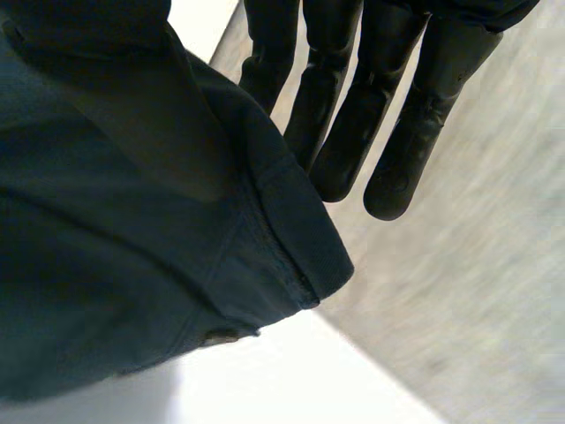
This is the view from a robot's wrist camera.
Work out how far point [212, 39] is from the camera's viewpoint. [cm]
About 84 cm
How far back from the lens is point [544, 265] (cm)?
About 51 cm
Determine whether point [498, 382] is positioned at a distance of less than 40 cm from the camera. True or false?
False
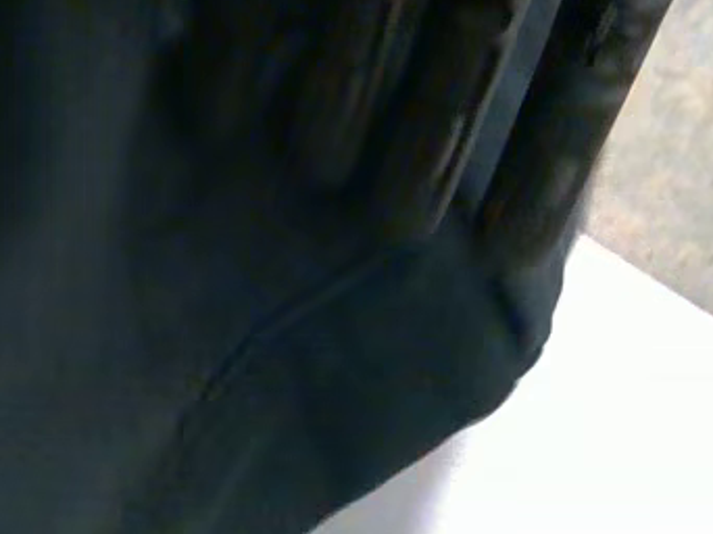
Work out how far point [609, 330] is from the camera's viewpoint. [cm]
About 58 cm
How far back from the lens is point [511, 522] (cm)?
About 41 cm
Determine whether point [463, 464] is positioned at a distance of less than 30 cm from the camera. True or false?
False
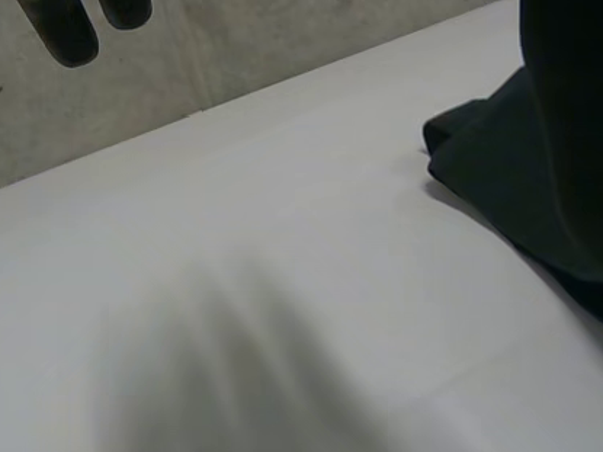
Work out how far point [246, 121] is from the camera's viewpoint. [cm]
About 63 cm
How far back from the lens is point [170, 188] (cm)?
About 53 cm
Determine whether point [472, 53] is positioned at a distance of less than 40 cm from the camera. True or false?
False
